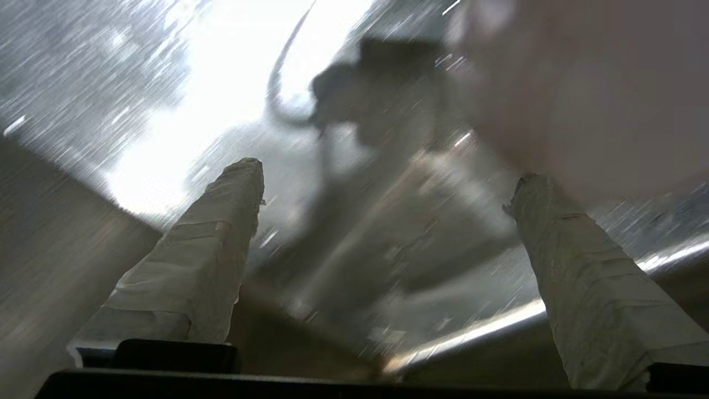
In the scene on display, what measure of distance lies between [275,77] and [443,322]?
0.642 ft

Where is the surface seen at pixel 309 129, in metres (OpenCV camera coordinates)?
(-0.026, -0.039, 0.196)

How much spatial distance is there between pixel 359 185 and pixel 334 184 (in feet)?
0.048

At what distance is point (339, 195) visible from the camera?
21.7 centimetres

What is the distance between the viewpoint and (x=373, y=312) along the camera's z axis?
26.5 centimetres

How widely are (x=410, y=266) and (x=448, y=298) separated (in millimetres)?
38

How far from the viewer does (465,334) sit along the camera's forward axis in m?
0.262

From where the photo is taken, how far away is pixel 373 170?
20.9 cm

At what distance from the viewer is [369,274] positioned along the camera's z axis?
0.244 m

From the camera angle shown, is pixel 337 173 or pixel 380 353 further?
pixel 380 353

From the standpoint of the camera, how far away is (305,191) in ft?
0.716

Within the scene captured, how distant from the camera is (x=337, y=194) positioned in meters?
0.217

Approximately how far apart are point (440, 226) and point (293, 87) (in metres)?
0.121

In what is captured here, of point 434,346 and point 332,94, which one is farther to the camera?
point 434,346

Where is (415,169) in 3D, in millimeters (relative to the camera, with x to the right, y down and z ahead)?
(35, -19, 213)

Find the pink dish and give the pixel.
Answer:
(581, 93)

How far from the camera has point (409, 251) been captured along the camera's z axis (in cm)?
22.5
